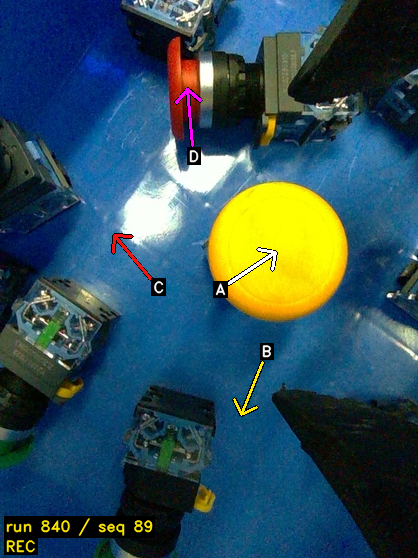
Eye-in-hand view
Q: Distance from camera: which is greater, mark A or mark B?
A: mark B
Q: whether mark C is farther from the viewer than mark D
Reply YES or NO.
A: YES
